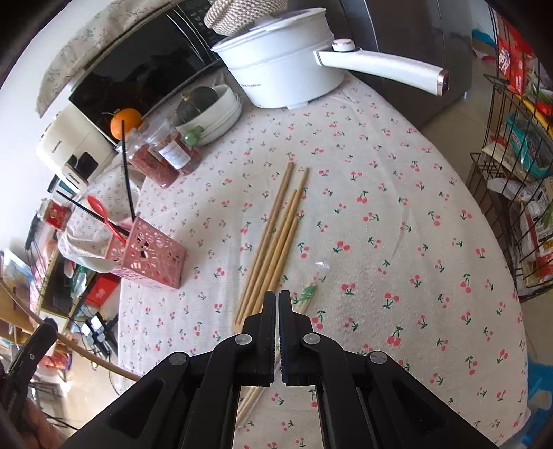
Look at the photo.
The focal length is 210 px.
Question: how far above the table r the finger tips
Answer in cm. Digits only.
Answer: 8.0

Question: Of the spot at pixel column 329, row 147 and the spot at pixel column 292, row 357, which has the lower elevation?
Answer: spot at pixel column 329, row 147

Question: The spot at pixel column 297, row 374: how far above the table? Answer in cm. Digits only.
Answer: 12.6

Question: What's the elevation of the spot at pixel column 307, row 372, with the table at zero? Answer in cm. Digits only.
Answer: 12.5

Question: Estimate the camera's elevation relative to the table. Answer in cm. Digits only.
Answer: 20.3

